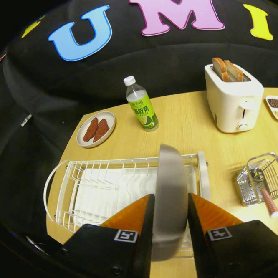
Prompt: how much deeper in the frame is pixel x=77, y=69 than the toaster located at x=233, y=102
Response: 26.3 cm

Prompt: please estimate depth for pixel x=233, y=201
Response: 21.3 cm

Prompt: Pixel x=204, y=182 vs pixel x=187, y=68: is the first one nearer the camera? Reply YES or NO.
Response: YES

